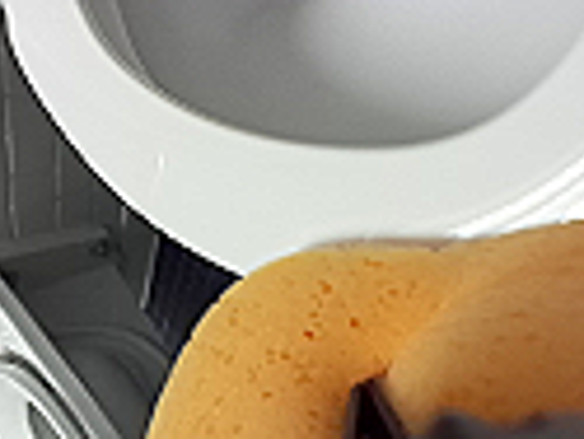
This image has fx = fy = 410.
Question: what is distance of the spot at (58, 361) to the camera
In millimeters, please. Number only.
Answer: 682

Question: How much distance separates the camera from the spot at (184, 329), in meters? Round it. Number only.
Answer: 1.21

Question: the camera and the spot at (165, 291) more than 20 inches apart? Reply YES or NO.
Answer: YES

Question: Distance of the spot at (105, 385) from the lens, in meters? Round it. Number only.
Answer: 0.72

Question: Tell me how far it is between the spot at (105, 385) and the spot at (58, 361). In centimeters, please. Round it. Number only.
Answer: 9

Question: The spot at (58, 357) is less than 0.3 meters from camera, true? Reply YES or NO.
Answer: NO

